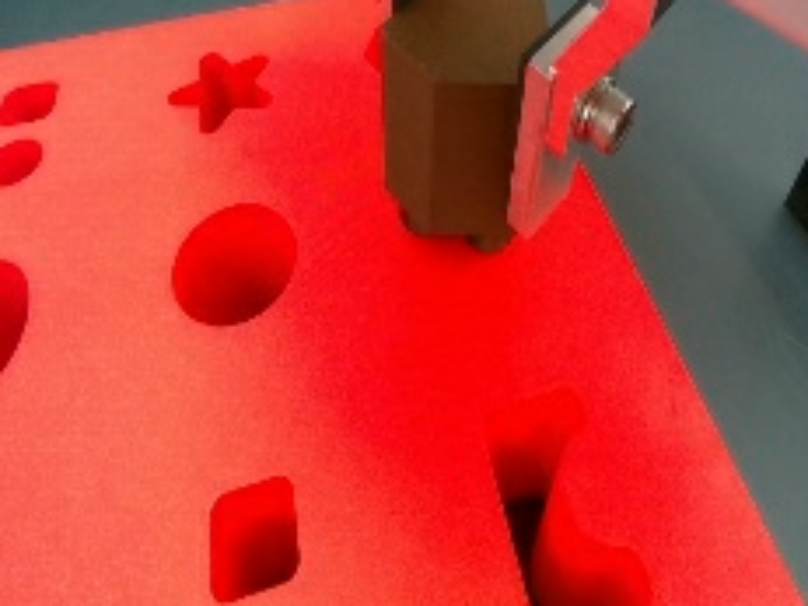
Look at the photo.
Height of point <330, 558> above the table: 2.0 inches.
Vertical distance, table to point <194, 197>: 2.0 inches.
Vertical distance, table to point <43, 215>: 2.0 inches.
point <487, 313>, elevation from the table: 2.0 inches.
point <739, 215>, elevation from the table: 0.0 inches.
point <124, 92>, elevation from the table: 2.0 inches.
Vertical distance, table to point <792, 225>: 0.0 inches.
